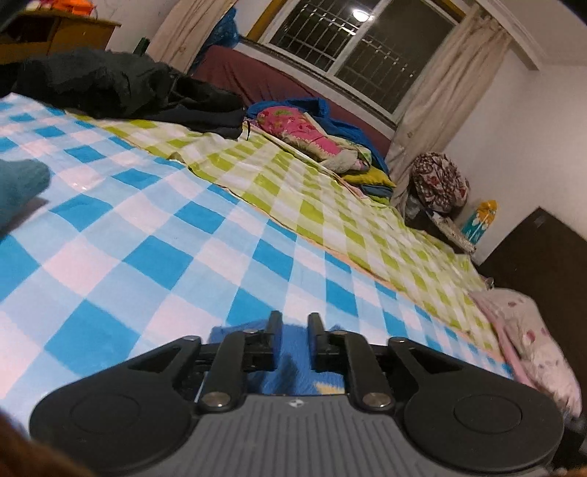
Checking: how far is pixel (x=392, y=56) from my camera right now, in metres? 1.741 metres.
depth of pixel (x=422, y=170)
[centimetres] 173.6 centimetres.
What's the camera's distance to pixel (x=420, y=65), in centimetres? 175.2 centimetres.
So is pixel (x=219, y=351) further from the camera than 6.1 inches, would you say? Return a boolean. False
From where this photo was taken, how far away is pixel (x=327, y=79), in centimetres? 178.9 centimetres.
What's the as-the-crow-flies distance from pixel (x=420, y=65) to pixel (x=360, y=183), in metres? 1.365 metres.
